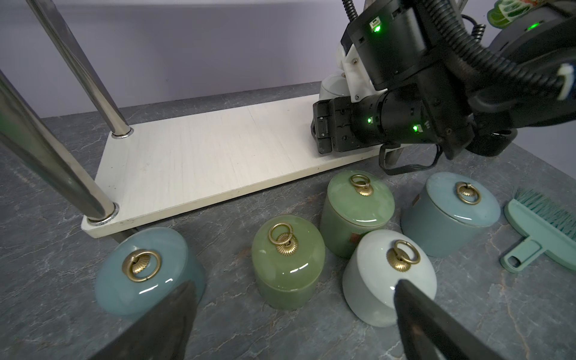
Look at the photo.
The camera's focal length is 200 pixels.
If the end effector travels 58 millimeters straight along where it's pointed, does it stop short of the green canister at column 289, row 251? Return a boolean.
True
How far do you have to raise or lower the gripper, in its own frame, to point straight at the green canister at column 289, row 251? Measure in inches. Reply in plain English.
In the end effector's frame, the vertical correction needed to align with the green canister at column 289, row 251 is 2.2 inches down.
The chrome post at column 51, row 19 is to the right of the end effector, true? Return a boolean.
False
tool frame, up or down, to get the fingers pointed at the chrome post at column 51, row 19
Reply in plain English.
In gripper coordinates, pointing straight at the chrome post at column 51, row 19 requires the gripper to move up.
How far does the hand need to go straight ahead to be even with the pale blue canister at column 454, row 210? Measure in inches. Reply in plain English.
Looking down the gripper's axis, the fingertips are behind the pale blue canister at column 454, row 210 by 5.1 inches.
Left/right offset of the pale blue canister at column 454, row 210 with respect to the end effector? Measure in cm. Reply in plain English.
Laterally, the pale blue canister at column 454, row 210 lies away from the gripper tips by 18.9 centimeters to the right.
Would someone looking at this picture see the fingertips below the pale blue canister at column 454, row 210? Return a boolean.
True.
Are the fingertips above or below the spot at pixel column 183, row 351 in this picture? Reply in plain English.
The fingertips appear above the spot at pixel column 183, row 351 in the picture.
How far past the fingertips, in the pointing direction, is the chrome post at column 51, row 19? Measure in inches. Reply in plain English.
Only counting the approach direction, the chrome post at column 51, row 19 is forward of the fingertip plane by 8.5 inches.
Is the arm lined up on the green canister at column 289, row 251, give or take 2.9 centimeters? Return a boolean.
False
